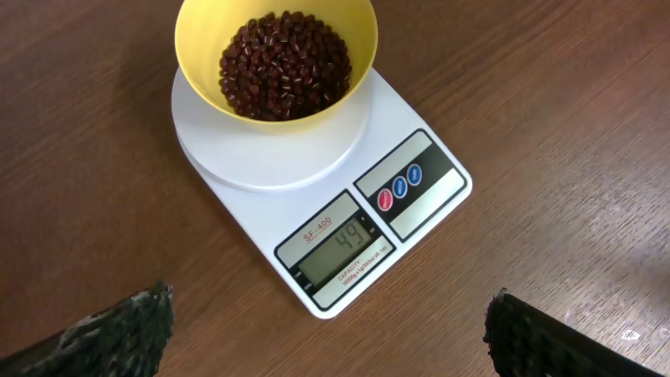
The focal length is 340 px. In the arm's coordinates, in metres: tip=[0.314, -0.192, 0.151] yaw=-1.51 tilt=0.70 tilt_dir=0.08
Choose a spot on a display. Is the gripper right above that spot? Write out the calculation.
Display: pixel (329, 258)
Spot straight below the gripper: (337, 289)
Gap right in the image ≈ -0.006 m
Gap up in the image ≈ 0.020 m
Image right, in the arm's axes = (cos(yaw), sin(yaw)) = (cos(-1.51), sin(-1.51)) = (0.061, -0.998)
Image up, in the arm's axes = (-sin(yaw), cos(yaw)) = (0.998, 0.061)
Move = gap right × image right + gap up × image up = -0.006 × (0.061, -0.998) + 0.020 × (0.998, 0.061) = (0.020, 0.007) m
Target = tip + move = (0.314, -0.192) + (0.020, 0.007) = (0.334, -0.185) m
Distance to move = √(0.020² + 0.007²) = 0.021 m
Lined up (within 0.02 m)? 0.021 ≥ 0.02, so no
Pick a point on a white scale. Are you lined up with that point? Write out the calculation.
White scale: pixel (338, 192)
Spot straight below the gripper: (337, 289)
Gap right in the image ≈ 0.001 m
Gap up in the image ≈ 0.066 m
Image right, in the arm's axes = (cos(yaw), sin(yaw)) = (cos(-1.51), sin(-1.51)) = (0.061, -0.998)
Image up, in the arm's axes = (-sin(yaw), cos(yaw)) = (0.998, 0.061)
Move = gap right × image right + gap up × image up = 0.001 × (0.061, -0.998) + 0.066 × (0.998, 0.061) = (0.066, 0.003) m
Target = tip + move = (0.314, -0.192) + (0.066, 0.003) = (0.380, -0.189) m
Distance to move = √(0.066² + 0.003²) = 0.066 m
Lined up (within 0.02 m)? 0.066 ≥ 0.02, so no
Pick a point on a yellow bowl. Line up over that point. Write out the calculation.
Yellow bowl: pixel (210, 20)
Spot straight below the gripper: (337, 289)
Gap right in the image ≈ -0.082 m
Gap up in the image ≈ 0.168 m
Image right, in the arm's axes = (cos(yaw), sin(yaw)) = (cos(-1.51), sin(-1.51)) = (0.061, -0.998)
Image up, in the arm's axes = (-sin(yaw), cos(yaw)) = (0.998, 0.061)
Move = gap right × image right + gap up × image up = -0.082 × (0.061, -0.998) + 0.168 × (0.998, 0.061) = (0.163, 0.092) m
Target = tip + move = (0.314, -0.192) + (0.163, 0.092) = (0.477, -0.100) m
Distance to move = √(0.163² + 0.092²) = 0.187 m
Lined up before the move (within 0.02 m)? 0.187 ≥ 0.02, so no
